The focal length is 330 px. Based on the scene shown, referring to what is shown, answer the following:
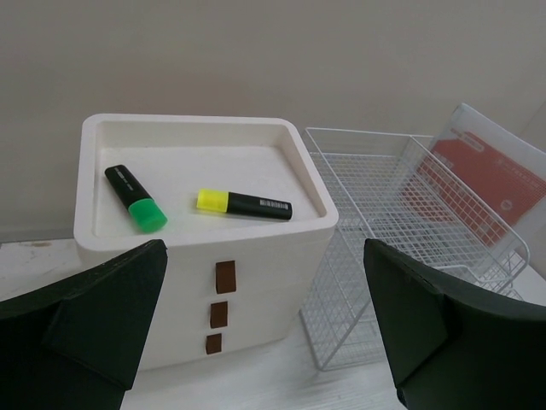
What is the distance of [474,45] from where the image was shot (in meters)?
0.593

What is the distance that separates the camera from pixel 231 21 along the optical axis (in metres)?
0.460

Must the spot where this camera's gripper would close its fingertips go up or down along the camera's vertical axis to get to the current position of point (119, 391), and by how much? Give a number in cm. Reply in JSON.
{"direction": "down", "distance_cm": 4.2}

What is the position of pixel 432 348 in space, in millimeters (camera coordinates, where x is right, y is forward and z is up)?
(40, 85, -36)

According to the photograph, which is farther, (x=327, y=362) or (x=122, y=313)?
(x=327, y=362)

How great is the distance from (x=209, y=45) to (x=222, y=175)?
0.663ft

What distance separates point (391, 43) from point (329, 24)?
11.9 cm

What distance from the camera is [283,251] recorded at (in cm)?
36.7

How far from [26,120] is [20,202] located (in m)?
0.162

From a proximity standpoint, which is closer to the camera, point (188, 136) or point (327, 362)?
point (188, 136)

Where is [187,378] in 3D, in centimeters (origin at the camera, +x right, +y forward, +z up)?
(-12.2, 46.0, -23.5)

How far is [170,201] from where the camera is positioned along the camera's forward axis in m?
0.362

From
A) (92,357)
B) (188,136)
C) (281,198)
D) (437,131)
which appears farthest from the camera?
(437,131)

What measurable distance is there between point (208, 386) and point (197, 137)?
1.118 feet

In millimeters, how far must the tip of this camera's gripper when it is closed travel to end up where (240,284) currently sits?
246

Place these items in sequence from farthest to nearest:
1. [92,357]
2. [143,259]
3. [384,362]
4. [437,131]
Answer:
[437,131] → [384,362] → [143,259] → [92,357]

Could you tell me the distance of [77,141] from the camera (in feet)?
1.689

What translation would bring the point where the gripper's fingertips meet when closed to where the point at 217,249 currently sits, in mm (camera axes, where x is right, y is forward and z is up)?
(-52, 180, -23)

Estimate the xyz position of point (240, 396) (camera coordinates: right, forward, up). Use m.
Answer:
(-0.049, 0.457, -0.258)

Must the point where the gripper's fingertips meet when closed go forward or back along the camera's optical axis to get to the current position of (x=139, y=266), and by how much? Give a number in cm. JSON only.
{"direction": "back", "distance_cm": 2.7}

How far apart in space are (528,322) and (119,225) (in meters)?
0.331

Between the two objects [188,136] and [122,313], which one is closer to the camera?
[122,313]

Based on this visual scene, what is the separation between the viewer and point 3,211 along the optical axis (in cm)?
56.3

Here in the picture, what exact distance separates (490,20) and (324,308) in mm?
573

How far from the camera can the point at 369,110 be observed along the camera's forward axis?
0.627 metres

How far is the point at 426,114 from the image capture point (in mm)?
671

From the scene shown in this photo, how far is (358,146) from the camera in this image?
621 millimetres
